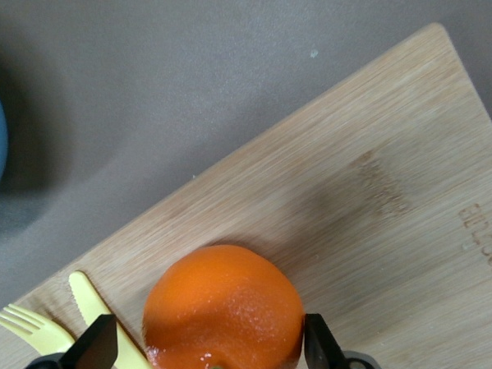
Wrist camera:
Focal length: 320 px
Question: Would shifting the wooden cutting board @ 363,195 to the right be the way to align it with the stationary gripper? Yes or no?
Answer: no

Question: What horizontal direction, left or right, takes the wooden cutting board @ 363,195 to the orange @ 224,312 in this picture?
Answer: left

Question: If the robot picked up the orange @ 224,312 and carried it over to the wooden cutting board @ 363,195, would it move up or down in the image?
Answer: up

